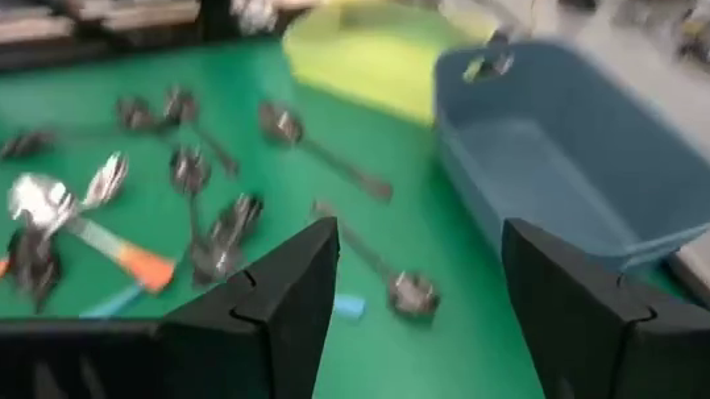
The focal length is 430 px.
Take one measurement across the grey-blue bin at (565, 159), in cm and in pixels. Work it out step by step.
Actual span ~ 27.4 cm
Edges: (440, 59), (661, 258)
Span in the image = sqrt((661 - 440)**2 + (258 - 59)**2) = 297 px
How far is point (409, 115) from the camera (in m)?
0.57
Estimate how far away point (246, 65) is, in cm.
62.1
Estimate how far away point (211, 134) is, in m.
0.52
